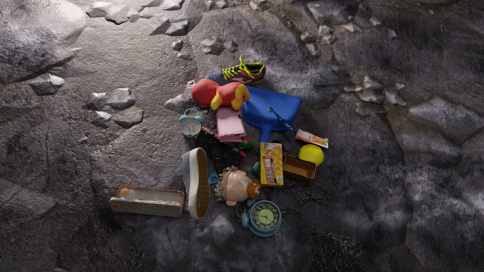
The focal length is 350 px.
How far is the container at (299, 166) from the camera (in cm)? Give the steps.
Edge pixels: (283, 164), (315, 174)
Actual size across the line of sight ≈ 11.8 cm
Size in the image = √((315 - 283)² + (174 - 164)²) = 34 px
Distance from the camera = focal length × actual size / size in the image = 350 × 11.8 / 34 = 121.5 cm
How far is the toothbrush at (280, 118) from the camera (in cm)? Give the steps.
Edge pixels: (268, 107), (295, 131)
Actual size across the line of sight ≈ 13.1 cm
Size in the image = √((295 - 268)² + (131 - 107)²) = 36 px
Distance from the camera = focal length × actual size / size in the image = 350 × 13.1 / 36 = 127.4 cm
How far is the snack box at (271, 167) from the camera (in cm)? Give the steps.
Edge pixels: (272, 142), (271, 186)
Actual size across the line of sight ≈ 14.7 cm
Size in the image = √((272 - 271)² + (186 - 142)²) = 44 px
Distance from the camera = focal length × actual size / size in the image = 350 × 14.7 / 44 = 116.9 cm
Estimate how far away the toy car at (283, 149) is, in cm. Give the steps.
Edge pixels: (271, 140), (284, 158)
Actual size across the line of sight ≈ 7.9 cm
Size in the image = √((284 - 271)² + (158 - 140)²) = 22 px
Distance from the camera = focal length × actual size / size in the image = 350 × 7.9 / 22 = 125.7 cm
